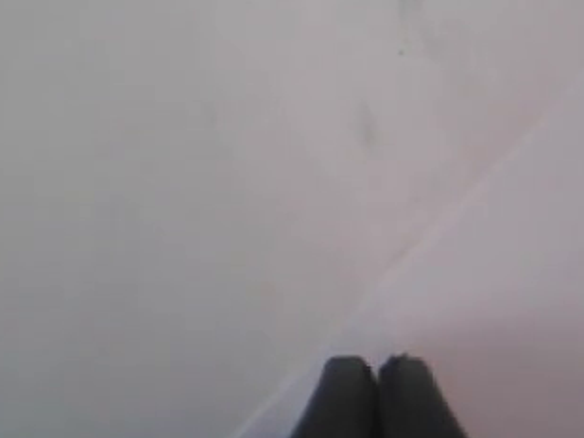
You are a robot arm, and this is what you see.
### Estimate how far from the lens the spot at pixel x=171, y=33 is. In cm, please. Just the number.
14.3

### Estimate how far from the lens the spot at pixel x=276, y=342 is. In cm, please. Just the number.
13.3

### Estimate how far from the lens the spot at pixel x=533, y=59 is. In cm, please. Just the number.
17.8

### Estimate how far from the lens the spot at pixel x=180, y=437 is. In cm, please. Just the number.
12.2

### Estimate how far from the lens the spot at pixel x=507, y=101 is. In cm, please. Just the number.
17.1

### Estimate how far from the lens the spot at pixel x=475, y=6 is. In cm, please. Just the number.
17.6

